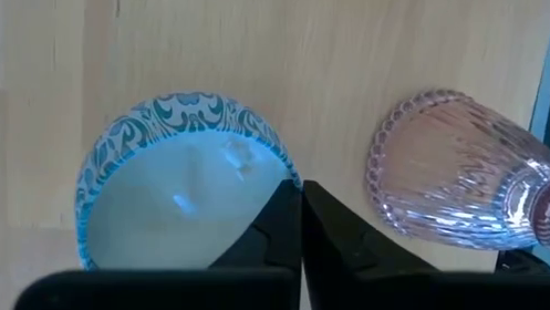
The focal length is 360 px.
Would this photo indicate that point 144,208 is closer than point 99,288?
No

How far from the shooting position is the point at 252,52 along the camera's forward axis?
133 millimetres

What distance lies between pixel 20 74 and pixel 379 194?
240mm

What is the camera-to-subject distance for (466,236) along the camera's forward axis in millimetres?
135

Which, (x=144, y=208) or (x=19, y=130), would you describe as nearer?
(x=144, y=208)

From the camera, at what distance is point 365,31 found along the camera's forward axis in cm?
14.5

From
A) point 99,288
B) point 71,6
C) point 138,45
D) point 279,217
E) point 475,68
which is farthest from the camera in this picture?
point 71,6

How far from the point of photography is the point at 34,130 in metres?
0.24

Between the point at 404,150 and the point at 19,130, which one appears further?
the point at 19,130

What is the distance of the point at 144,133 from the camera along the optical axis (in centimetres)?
9.6

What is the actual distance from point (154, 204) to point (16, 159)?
0.21m

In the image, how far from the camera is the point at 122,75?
0.12m

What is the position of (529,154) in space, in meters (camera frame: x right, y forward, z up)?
(0.086, 0.123, 0.000)

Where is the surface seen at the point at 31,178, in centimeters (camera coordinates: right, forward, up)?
(-17.3, 25.2, -1.7)

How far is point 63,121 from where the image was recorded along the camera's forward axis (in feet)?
0.82

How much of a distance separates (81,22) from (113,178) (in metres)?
0.20

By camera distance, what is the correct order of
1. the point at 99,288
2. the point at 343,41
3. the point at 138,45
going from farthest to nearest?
the point at 343,41 > the point at 138,45 > the point at 99,288

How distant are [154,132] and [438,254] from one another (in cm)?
15.4

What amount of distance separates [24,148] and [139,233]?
0.20 metres

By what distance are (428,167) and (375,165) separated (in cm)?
2.3

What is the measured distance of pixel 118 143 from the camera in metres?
0.10

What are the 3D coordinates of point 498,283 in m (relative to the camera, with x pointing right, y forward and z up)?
(0.022, 0.036, -0.013)

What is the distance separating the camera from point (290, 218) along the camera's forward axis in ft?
0.26
